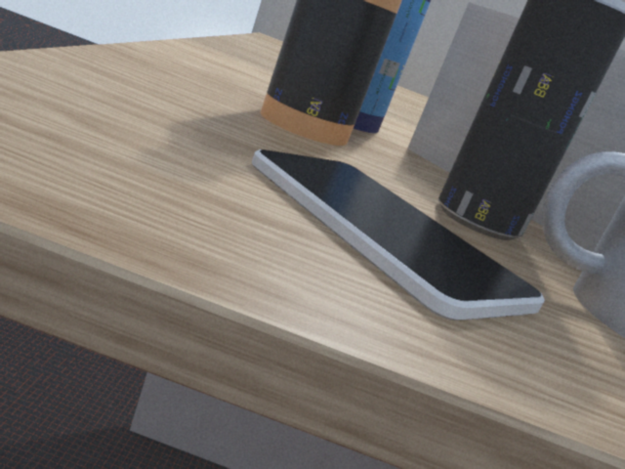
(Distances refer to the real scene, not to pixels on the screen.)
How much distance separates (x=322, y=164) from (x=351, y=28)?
0.365 feet

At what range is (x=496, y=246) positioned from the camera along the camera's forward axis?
0.335m

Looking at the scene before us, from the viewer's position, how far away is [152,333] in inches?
7.08

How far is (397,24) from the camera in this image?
48.0 cm

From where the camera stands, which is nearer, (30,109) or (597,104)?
(30,109)

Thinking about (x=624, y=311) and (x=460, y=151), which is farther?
(x=460, y=151)

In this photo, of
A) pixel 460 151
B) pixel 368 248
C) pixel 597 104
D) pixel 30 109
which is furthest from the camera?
pixel 597 104

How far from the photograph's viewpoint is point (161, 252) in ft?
0.634

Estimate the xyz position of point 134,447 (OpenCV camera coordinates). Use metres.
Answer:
(-0.362, 0.434, 1.265)

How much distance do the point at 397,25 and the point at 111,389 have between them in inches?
46.05

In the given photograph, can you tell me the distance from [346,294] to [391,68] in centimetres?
32.7

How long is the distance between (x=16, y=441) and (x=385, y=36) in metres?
1.111

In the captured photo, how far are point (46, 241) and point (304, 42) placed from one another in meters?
0.265

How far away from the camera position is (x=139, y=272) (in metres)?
0.178

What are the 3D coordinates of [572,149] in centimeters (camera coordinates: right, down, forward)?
(17.1, -5.6, 40.8)

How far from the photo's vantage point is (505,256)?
1.061 ft

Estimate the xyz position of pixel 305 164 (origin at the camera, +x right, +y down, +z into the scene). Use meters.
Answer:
(-0.004, -0.036, 0.318)

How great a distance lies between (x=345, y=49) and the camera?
1.296ft

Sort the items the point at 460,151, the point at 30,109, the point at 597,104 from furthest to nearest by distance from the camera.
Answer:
the point at 597,104 → the point at 460,151 → the point at 30,109

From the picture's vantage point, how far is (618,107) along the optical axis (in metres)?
0.387

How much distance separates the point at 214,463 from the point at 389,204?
1.140 metres

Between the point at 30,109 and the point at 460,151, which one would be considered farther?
the point at 460,151

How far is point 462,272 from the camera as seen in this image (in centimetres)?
25.0
